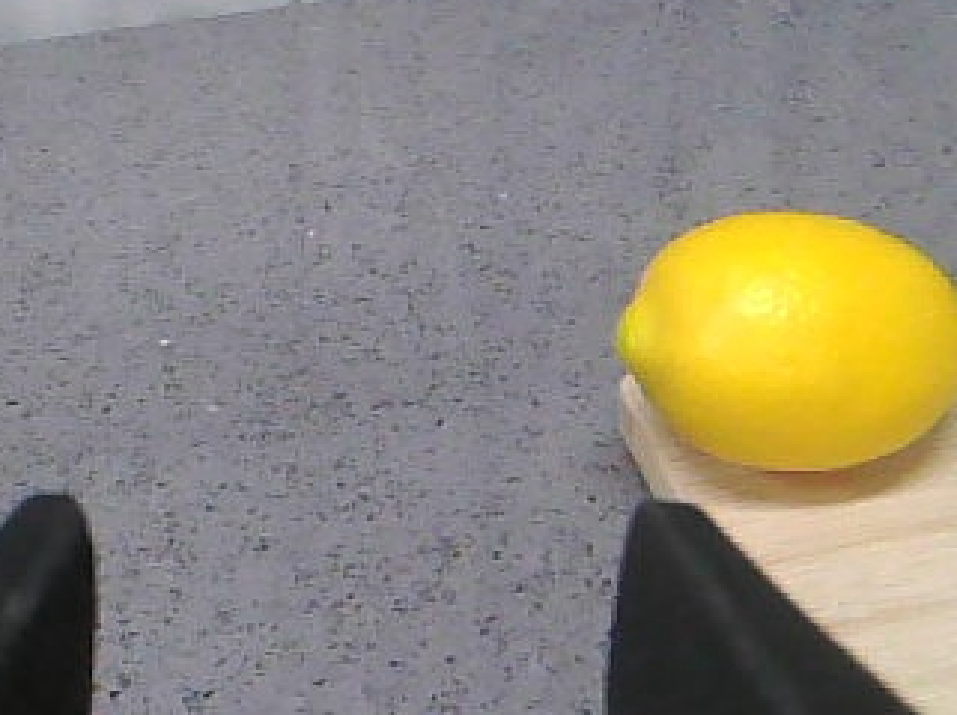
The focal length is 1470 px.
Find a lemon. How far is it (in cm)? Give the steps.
Pixel: (794, 338)
Opposite edges: (796, 213), (796, 469)
Apparent size = 469 - 213 = 256 px
Physical size ~ 6.2 cm
Depth = focal length * physical size / apparent size = 1470 * 6.2 / 256 = 35.6 cm
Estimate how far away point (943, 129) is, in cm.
55.5
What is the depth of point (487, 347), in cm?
46.3
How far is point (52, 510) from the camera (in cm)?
10.8
